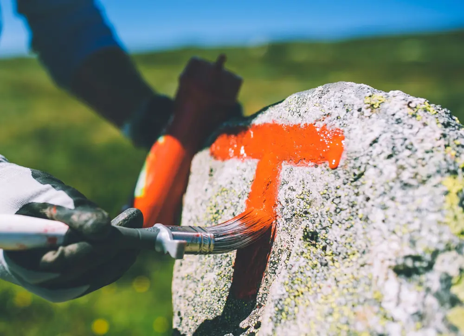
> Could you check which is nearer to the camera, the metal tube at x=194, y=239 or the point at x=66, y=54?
metal tube at x=194, y=239
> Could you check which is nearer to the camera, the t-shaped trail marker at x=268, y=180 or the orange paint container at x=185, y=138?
t-shaped trail marker
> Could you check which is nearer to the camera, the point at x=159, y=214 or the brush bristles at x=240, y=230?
brush bristles at x=240, y=230
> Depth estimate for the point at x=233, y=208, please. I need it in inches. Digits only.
25
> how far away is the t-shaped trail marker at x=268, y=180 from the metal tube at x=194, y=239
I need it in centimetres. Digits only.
12
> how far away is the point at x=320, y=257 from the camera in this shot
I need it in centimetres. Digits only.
52
